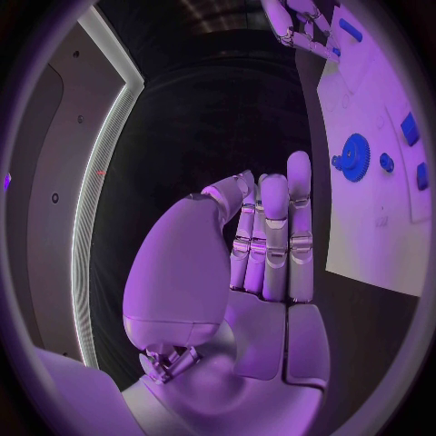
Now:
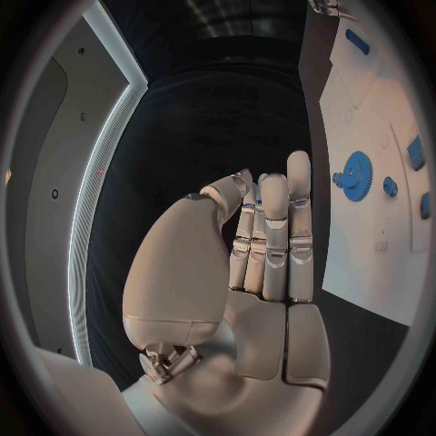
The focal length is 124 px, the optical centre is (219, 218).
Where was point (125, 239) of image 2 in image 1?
[127, 238]
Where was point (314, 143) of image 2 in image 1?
[313, 131]
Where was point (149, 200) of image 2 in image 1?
[150, 197]
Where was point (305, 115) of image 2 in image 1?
[303, 106]
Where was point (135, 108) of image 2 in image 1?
[132, 108]
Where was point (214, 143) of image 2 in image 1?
[213, 138]
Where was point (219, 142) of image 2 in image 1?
[218, 136]
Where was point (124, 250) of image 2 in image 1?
[127, 249]
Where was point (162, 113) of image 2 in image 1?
[159, 111]
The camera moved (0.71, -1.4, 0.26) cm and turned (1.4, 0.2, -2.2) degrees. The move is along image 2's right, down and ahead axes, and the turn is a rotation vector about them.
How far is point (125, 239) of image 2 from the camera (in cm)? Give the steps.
In image 1: (127, 238)
Lens distortion: too large to triangulate
Depth by eye ≈ 77.6 cm
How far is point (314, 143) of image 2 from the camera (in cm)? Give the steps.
In image 1: (313, 131)
Lens distortion: too large to triangulate
Depth by eye ≈ 25.8 cm
